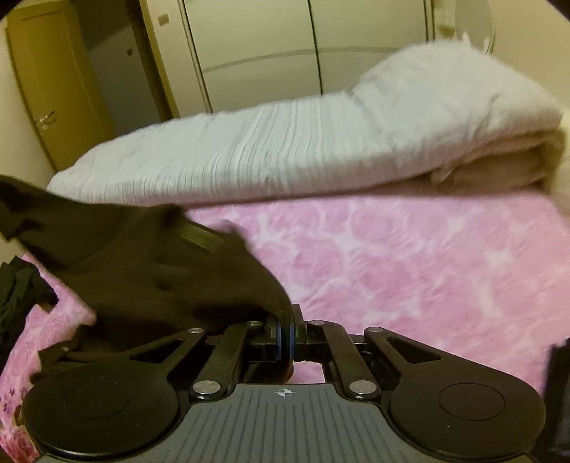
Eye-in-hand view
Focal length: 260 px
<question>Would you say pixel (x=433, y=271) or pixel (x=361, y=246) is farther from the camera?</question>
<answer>Pixel (x=361, y=246).</answer>
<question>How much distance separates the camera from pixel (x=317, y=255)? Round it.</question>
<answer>About 50 cm.</answer>
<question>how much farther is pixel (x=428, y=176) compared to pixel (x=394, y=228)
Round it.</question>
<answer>About 9 cm.</answer>
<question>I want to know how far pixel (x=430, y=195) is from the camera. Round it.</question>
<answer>About 56 cm.</answer>
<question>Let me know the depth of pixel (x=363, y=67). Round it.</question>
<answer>About 152 cm.</answer>
